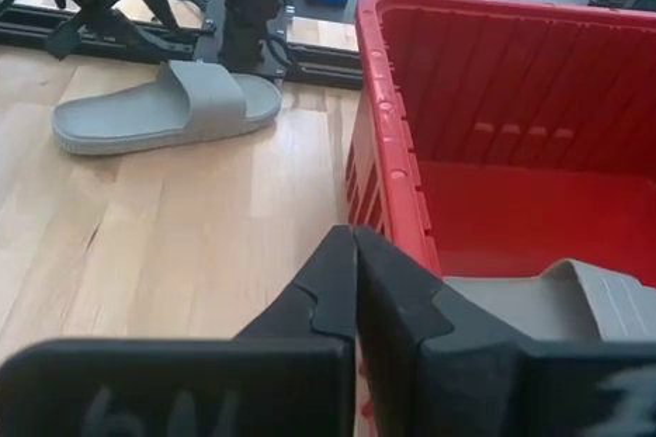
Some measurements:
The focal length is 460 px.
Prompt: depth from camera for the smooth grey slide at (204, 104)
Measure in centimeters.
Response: 50.2 centimeters

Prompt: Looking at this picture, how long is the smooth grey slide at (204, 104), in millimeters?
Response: 258 millimeters

